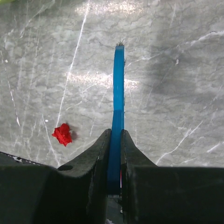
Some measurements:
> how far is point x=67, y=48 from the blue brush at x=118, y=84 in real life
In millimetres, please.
198
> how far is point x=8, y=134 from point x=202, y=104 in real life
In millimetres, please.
455
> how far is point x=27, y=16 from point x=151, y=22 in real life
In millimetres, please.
213
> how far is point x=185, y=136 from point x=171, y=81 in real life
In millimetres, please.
97
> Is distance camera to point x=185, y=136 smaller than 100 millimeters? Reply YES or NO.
NO.
